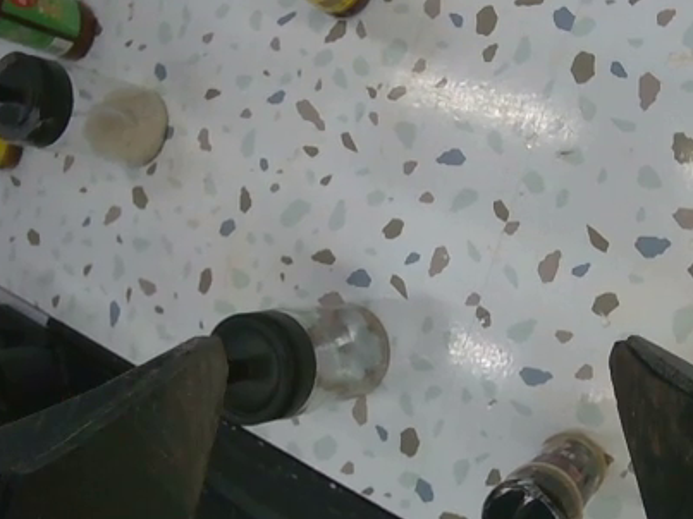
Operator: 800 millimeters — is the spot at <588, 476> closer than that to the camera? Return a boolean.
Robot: true
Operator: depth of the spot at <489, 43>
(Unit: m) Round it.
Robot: 0.42 meters
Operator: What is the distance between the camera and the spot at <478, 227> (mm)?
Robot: 419 millimeters
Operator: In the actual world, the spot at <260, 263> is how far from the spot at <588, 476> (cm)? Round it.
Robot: 28 centimeters
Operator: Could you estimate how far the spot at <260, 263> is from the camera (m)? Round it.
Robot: 0.51 meters
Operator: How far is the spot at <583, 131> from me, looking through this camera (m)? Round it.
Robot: 0.39 meters
